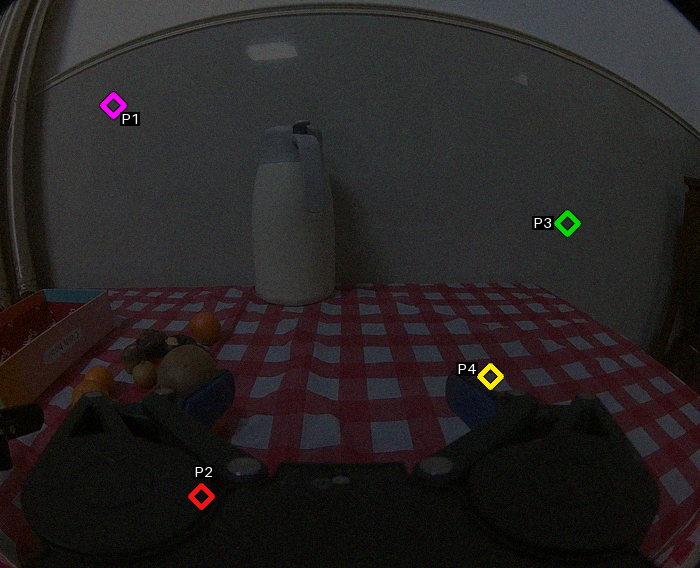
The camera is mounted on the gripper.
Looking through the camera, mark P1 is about 0.483 m away.
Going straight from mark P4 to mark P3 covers 0.500 m.
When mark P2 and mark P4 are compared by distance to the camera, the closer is mark P2.
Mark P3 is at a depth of 0.573 m.
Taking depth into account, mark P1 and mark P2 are 0.780 m apart.
